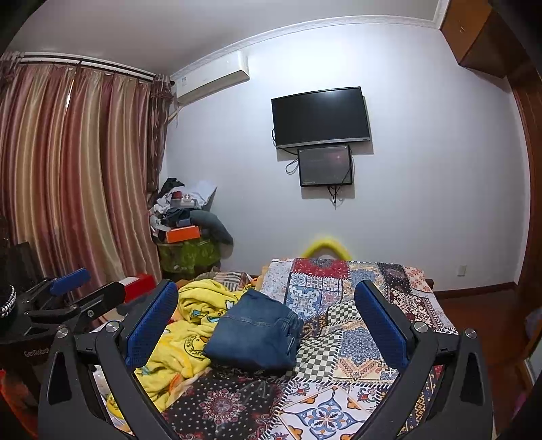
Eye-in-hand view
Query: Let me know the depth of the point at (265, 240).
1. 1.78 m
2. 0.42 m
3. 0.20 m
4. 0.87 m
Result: 1
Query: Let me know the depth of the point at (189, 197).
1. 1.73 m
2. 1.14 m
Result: 1
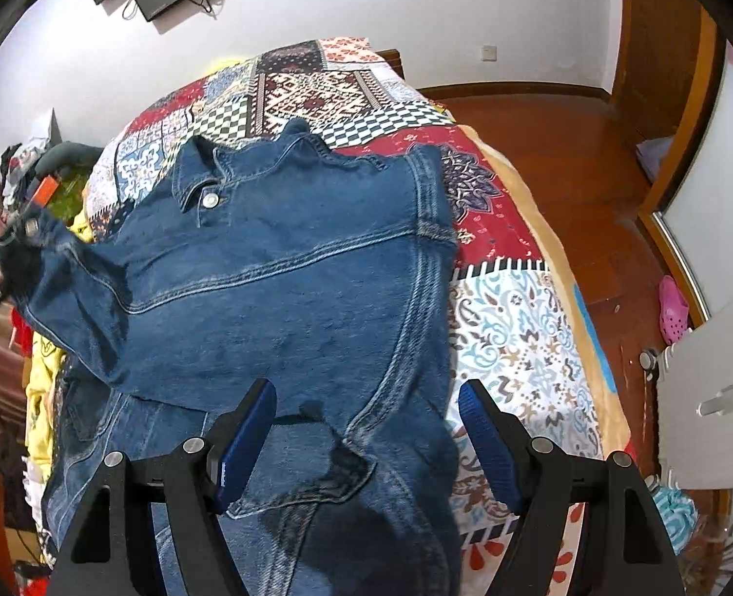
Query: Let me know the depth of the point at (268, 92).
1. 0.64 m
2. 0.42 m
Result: 2
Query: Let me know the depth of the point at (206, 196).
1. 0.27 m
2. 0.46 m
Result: 1
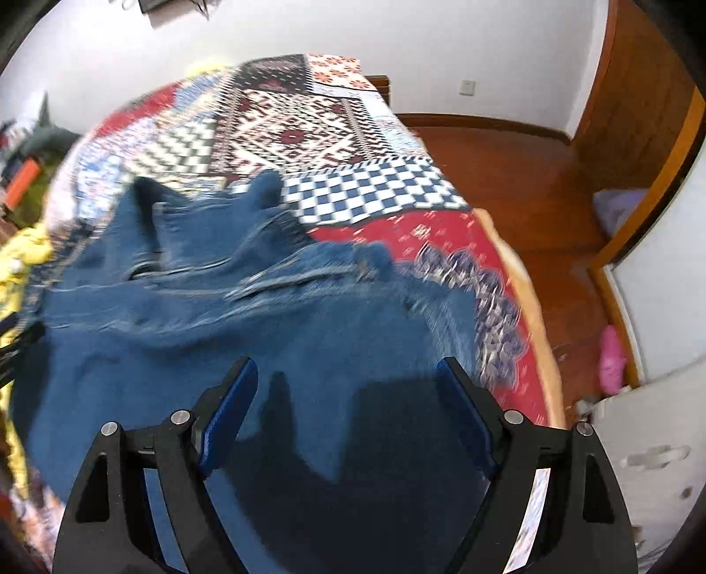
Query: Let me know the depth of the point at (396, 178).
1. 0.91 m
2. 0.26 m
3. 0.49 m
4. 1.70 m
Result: 2
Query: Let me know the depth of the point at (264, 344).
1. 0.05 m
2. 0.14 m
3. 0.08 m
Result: 2
